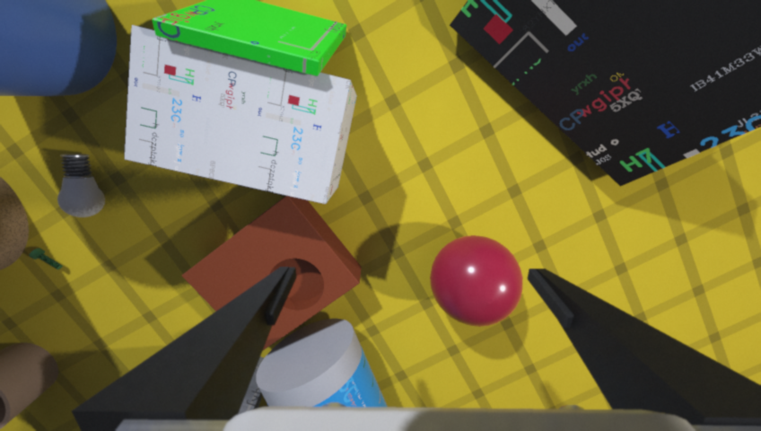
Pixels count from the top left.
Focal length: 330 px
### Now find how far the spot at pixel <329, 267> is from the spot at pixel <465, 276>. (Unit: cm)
About 8 centimeters

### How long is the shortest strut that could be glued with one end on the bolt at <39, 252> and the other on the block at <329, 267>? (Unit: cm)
About 10 centimeters

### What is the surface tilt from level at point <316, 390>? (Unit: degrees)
About 19°

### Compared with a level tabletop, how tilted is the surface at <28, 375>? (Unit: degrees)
About 86°

